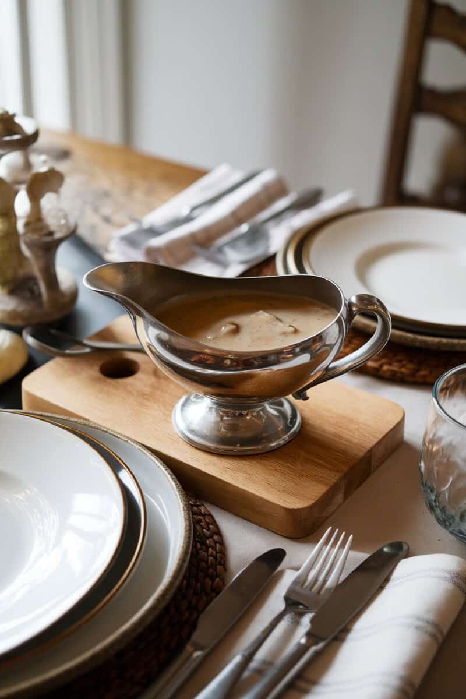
Operator: What distance is there between the wooden cutting board at pixel (215, 477) and the silver spoon at pixel (67, 343)?
Robot: 21.8 cm
Operator: Give me a length estimate for the silver gravy boat.
Robot: 19.1 cm
Operator: i need the depth for the silver spoon at pixel (67, 343)
Robot: 90.5 cm
